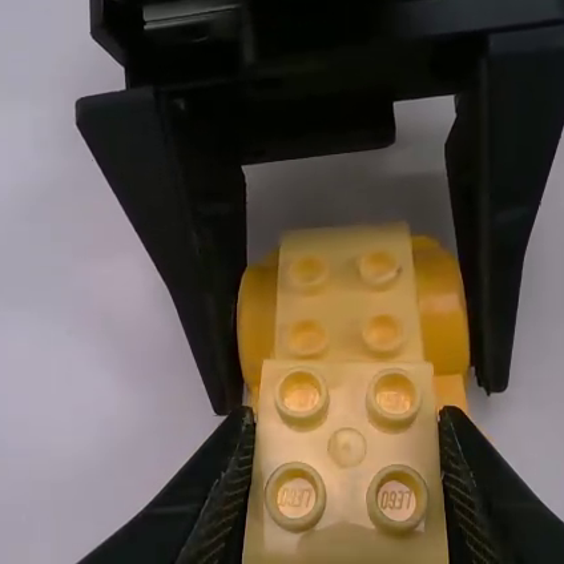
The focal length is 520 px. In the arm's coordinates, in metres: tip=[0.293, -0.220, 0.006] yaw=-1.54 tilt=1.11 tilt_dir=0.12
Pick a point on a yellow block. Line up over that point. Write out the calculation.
Yellow block: at (346, 490)
Spot straight below the gripper: (341, 438)
Gap right in the image ≈ 0.002 m
Gap up in the image ≈ -0.010 m
Image right, in the arm's axes = (cos(yaw), sin(yaw)) = (cos(-1.54), sin(-1.54)) = (0.031, -1.000)
Image up, in the arm's axes = (-sin(yaw), cos(yaw)) = (1.000, 0.031)
Move = gap right × image right + gap up × image up = 0.002 × (0.031, -1.000) + (-0.010) × (1.000, 0.031) = (-0.010, -0.002) m
Target = tip + move = (0.293, -0.220) + (-0.010, -0.002) = (0.283, -0.222) m
Length of the move = √((-0.010)² + (-0.002)²) = 0.010 m
Lined up before the move (within 0.02 m)? 0.010 < 0.02, so yes
